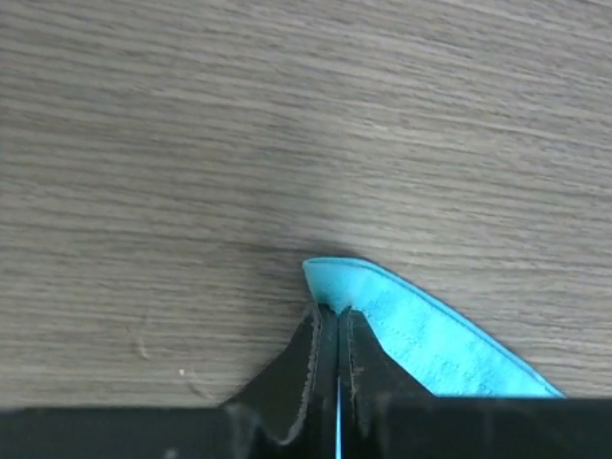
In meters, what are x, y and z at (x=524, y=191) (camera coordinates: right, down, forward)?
(0.066, -0.012, 0.155)

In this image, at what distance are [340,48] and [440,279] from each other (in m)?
0.072

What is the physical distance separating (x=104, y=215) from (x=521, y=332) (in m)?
0.129

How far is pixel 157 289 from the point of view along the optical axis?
0.141m

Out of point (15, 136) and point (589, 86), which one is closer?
point (15, 136)

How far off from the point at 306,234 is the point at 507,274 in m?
0.066

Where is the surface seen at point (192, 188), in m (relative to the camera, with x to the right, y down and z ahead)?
(-0.029, -0.010, 0.137)

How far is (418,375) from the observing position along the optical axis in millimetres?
158

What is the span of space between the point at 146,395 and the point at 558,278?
13.0 cm

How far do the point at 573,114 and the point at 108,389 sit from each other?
0.155 metres

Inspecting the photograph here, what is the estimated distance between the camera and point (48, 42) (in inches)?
4.92

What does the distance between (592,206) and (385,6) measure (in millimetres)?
90

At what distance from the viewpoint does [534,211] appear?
15.7cm

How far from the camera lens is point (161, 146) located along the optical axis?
13.4 cm

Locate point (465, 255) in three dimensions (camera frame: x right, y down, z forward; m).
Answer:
(0.048, 0.008, 0.156)

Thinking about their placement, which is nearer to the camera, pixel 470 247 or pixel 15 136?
pixel 15 136

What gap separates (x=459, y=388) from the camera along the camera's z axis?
0.530 feet

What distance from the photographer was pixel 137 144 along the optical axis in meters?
0.133

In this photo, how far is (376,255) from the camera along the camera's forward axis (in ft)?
0.494

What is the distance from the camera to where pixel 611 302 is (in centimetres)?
17.0

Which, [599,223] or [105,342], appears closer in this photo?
[105,342]
